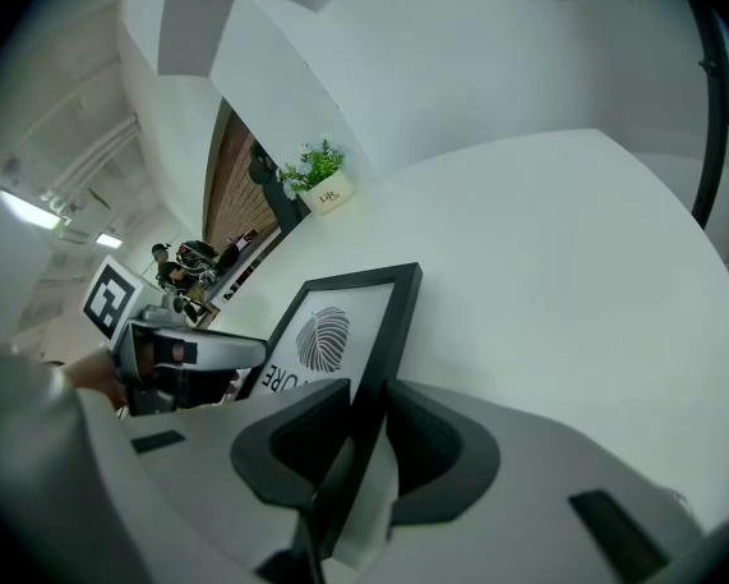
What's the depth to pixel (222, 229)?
100 in

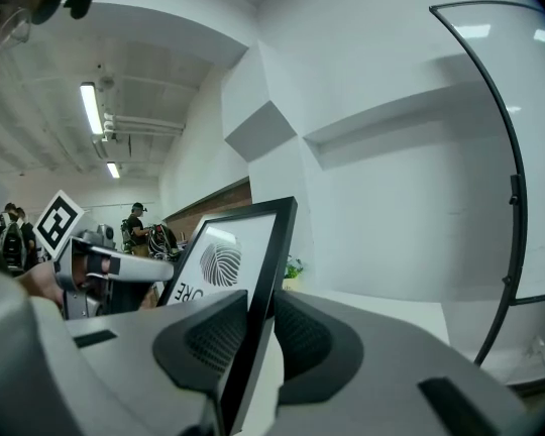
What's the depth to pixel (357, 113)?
20 in

